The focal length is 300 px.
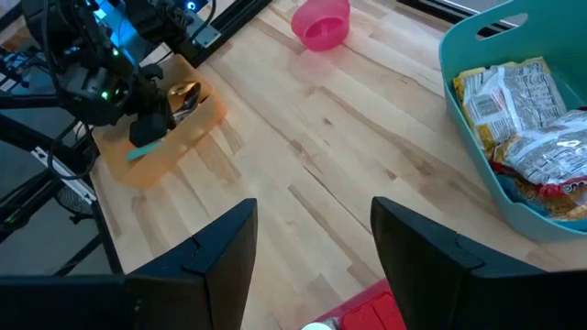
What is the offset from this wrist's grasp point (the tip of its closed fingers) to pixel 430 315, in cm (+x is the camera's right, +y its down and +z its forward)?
(2.3, 1.8, -3.7)

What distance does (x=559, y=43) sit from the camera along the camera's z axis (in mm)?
386

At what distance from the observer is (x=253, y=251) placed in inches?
3.95

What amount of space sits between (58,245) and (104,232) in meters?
1.310

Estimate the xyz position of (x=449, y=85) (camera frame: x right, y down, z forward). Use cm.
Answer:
(22.8, -11.2, 43.1)

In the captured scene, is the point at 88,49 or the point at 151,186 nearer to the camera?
the point at 88,49

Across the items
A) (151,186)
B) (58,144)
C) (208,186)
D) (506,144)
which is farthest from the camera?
(58,144)

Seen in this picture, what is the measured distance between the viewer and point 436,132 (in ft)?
1.461

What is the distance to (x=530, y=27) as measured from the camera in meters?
0.380

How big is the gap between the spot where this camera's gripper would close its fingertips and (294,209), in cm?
36.5

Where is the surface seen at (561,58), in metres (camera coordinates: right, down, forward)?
(0.359, -0.140, 0.396)

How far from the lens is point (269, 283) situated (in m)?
0.435

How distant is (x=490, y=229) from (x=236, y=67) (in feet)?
1.830

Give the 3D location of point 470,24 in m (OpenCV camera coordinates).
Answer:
(0.224, -0.174, 0.372)

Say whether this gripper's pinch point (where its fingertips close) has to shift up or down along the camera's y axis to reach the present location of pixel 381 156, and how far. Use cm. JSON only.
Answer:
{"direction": "up", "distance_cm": 2.9}

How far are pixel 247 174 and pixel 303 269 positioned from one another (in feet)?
0.629

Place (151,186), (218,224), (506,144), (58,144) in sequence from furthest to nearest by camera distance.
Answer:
(58,144), (151,186), (506,144), (218,224)

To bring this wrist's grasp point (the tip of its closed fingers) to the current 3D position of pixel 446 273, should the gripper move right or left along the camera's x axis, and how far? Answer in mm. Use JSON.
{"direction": "right", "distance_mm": 23}

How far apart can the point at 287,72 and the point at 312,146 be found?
0.602ft

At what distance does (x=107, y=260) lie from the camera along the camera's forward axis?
1.823 feet

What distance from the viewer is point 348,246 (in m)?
0.420

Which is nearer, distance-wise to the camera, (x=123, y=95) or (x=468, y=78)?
(x=468, y=78)

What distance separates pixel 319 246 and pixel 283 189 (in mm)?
111

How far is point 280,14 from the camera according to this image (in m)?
0.691

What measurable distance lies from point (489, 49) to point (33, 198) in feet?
3.123

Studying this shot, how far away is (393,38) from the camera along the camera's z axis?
549 mm

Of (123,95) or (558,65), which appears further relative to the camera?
(123,95)
